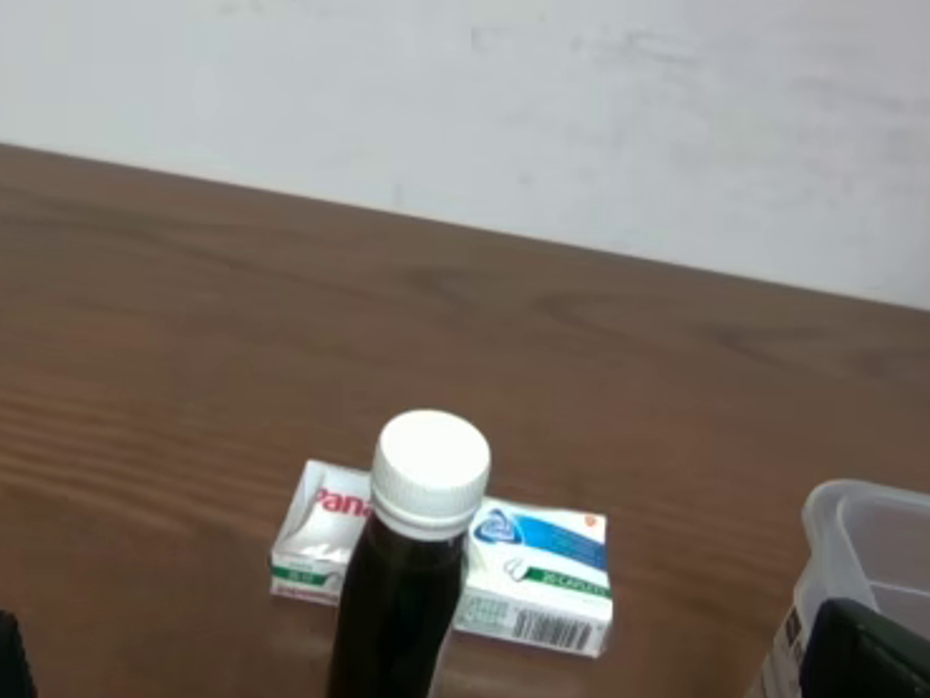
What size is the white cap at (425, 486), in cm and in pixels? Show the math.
Real size ≈ 3.4 cm
Opposite edges: (413, 538), (444, 413)
Size in pixels = √((444 - 413)² + (538 - 413)²) = 129 px
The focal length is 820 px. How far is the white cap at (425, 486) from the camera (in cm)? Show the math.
Distance from the camera = focal length · real size / size in pixels = 820 · 3.4 / 129 = 21.6 cm
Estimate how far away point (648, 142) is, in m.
0.570
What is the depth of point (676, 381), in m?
0.470
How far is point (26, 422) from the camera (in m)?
0.366
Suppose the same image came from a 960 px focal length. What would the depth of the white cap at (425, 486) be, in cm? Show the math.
Distance from the camera = focal length · real size / size in pixels = 960 · 3.4 / 129 = 25.3 cm
